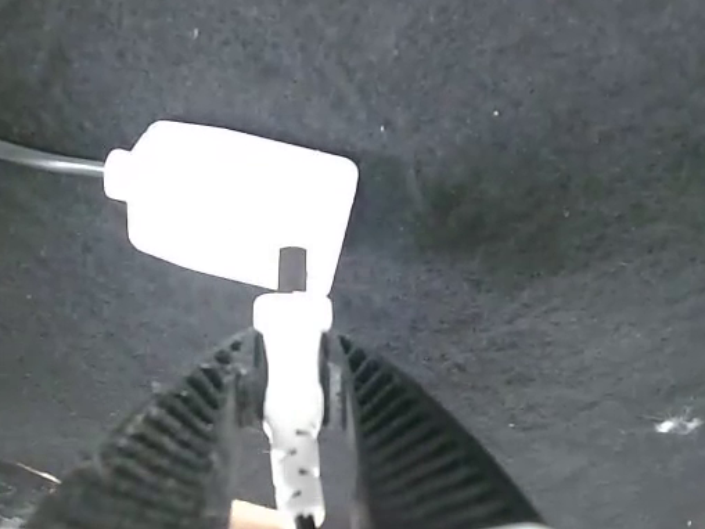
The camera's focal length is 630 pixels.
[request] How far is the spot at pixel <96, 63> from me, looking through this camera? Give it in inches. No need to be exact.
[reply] The spot at pixel <96, 63> sits about 5 inches away.
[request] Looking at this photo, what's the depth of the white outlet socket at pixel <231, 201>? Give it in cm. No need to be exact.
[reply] It's about 14 centimetres away.
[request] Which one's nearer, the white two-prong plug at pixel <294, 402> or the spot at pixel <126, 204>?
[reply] The white two-prong plug at pixel <294, 402> is nearer.
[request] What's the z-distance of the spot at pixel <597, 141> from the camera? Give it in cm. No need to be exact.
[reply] Maybe 14 centimetres.
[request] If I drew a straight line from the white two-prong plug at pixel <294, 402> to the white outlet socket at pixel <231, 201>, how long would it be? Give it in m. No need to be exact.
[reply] About 0.05 metres, straight-line.
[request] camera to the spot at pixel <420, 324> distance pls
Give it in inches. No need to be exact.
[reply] Its depth is about 7 inches.
